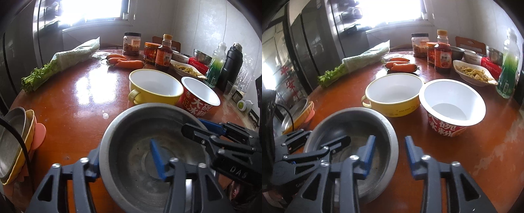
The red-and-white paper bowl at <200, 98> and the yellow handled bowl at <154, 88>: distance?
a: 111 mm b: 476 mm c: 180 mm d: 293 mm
a: 111 mm
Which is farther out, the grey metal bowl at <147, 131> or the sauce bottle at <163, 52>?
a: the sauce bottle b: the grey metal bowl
a: the sauce bottle
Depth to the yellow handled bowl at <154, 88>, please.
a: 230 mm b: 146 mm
a: 230 mm
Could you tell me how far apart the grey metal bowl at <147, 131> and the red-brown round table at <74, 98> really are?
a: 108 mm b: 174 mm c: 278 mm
b: 174 mm
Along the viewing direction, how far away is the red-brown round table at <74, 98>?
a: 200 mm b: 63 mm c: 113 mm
a: 200 mm
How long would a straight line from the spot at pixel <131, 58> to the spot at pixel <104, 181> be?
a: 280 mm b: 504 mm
b: 504 mm
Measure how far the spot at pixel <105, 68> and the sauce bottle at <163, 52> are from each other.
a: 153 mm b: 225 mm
b: 225 mm
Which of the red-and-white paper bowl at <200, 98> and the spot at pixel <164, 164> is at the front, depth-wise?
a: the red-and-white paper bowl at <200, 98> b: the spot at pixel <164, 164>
b: the spot at pixel <164, 164>
